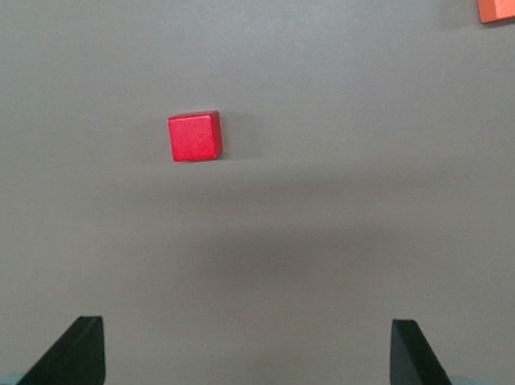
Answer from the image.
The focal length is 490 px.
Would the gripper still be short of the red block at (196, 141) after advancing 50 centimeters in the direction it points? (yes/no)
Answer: no
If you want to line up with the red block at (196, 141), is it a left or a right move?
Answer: left
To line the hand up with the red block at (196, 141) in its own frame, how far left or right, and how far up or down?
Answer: left by 8.2 centimeters, then up by 3.5 centimeters
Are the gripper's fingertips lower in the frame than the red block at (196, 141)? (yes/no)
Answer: yes
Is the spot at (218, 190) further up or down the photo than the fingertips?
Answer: up
